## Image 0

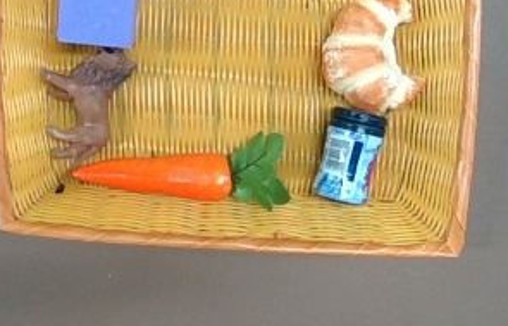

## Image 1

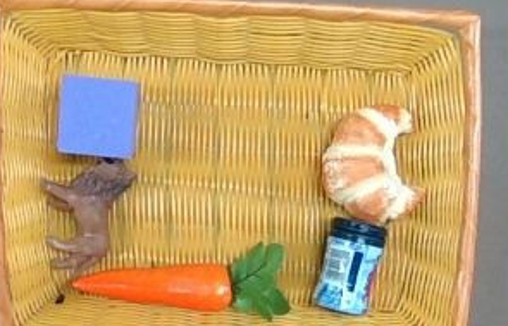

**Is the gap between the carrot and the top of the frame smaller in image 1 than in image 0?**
No

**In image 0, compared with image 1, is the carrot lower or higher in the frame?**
Higher

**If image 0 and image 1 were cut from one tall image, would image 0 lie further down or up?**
Down

